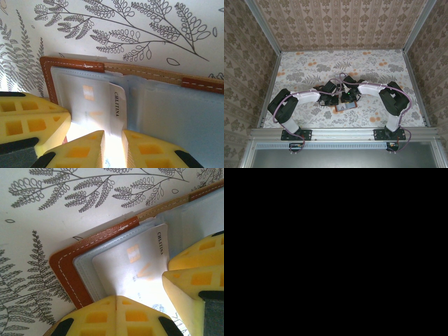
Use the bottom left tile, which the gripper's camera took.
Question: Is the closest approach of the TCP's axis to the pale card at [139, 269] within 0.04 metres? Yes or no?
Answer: yes

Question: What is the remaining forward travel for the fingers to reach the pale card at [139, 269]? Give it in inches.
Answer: Close to 0.4 inches.

